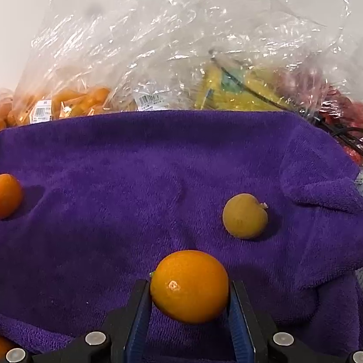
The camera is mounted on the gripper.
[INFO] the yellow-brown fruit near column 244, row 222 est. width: 0.028 m
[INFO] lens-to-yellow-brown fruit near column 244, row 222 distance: 0.154 m
